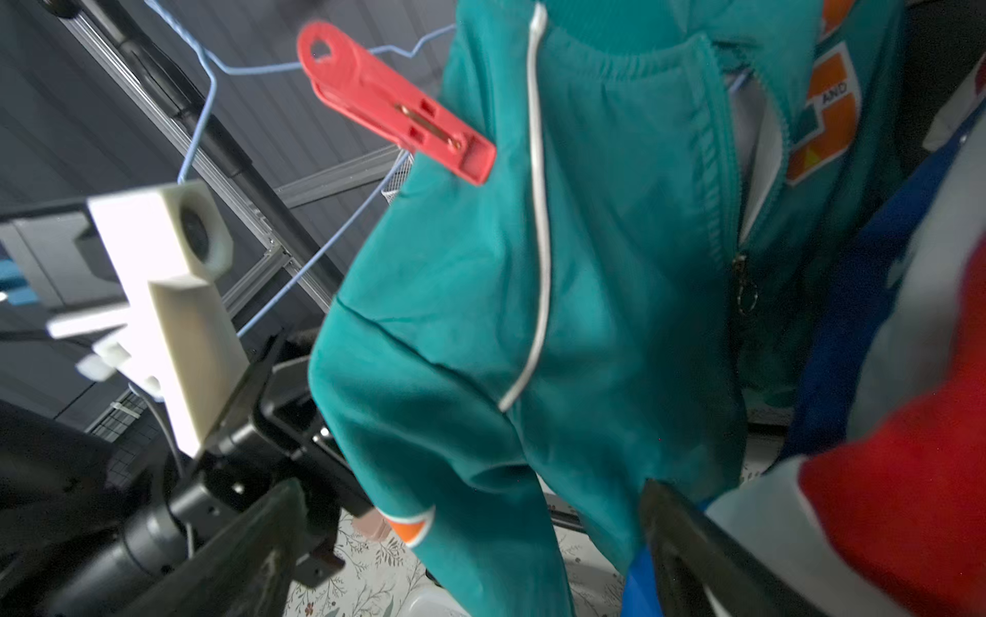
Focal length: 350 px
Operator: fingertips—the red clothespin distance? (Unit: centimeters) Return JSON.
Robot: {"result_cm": 9.7}
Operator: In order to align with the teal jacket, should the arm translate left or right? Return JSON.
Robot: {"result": "left"}
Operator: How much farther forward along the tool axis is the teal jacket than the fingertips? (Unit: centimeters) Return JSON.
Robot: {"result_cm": 4.6}
